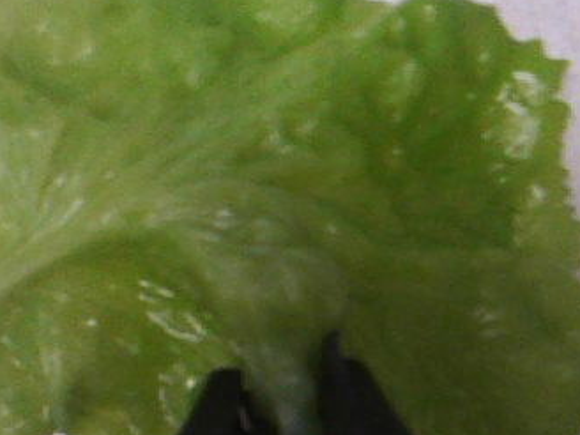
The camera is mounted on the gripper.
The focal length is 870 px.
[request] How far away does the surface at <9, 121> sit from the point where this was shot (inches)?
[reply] 5.5 in.
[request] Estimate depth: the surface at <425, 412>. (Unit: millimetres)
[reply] 131 mm.
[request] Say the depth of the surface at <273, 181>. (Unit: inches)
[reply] 5.3 in.
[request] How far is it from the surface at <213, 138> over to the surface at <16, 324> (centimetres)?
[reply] 4.2 cm.
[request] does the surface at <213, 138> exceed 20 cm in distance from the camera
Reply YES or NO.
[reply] NO.
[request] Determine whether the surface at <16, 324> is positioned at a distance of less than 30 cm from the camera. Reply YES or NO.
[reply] YES.
